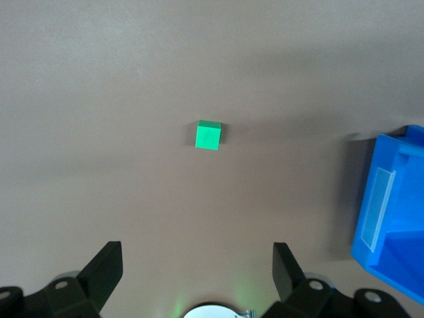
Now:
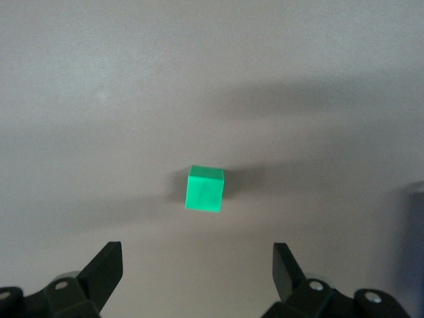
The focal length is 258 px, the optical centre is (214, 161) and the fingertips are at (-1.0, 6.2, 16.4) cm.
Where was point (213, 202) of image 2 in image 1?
[213, 143]
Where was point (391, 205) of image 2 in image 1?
[334, 149]
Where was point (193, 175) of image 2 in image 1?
[201, 125]
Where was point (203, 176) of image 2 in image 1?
[207, 126]
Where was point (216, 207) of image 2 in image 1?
[215, 146]
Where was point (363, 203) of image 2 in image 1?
[316, 147]
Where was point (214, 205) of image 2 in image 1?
[214, 145]
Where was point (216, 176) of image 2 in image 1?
[215, 126]
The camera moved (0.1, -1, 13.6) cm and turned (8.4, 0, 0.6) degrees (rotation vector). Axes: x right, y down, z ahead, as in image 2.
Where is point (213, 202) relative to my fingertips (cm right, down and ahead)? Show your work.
Match in image 1: (213, 143)
Lens distortion: small
Corrected for the turn = (213, 143) rotated by (-8.4, 0, -0.6) degrees = (213, 181)
Disparity in y = 181 − 202 = -21 px
Pixels from centre = 181 − 161 = 20 px
Depth = (focal length × move down − pixels from centre × move ahead) ÷ disparity = (258 × (-1) − 20 × 13.6) ÷ (-21) = (-258 − 272) ÷ (-21) = -530 ÷ (-21) = 25.2 cm
Right of the camera = (x − centre x) × depth ÷ focal length = (213 − 214) × 25.2 ÷ 258 = -0.1 cm
Down from the camera = (y − centre y) × depth ÷ focal length = (202 − 161) × 25.2 ÷ 258 = 4.0 cm
From the fingertips = (right, down, depth) − fingertips = (-0.1, 4.0, 25.2) − (-1.0, 6.2, 16.4) = (0.9, -2.2, 8.8) cm
Would closing now pinch that exact spot? no
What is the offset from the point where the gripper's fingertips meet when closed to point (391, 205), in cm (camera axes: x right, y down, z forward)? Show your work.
Match in image 1: (334, 149)
Lens distortion: small
Corrected for the turn = (334, 149) rotated by (-8.4, 0, -0.6) degrees = (334, 186)
Disparity in x = 334 − 391 = -57 px
Pixels from centre = 334 − 214 = 120 px
Depth = (focal length × move right − pixels from centre × move ahead) ÷ disparity = (258 × 0.1 − 120 × 13.6) ÷ (-57) = (25.8 − 1632) ÷ (-57) = -1606.2 ÷ (-57) = 28.2 cm
Right of the camera ≈ 19.7 cm
Down from the camera ≈ 4.8 cm
From the fingertips = (right, down, depth) − fingertips = (19.7, 4.8, 28.2) − (-1.0, 6.2, 16.4) = (20.7, -1.4, 11.8) cm
Would closing now pinch that exact spot? no
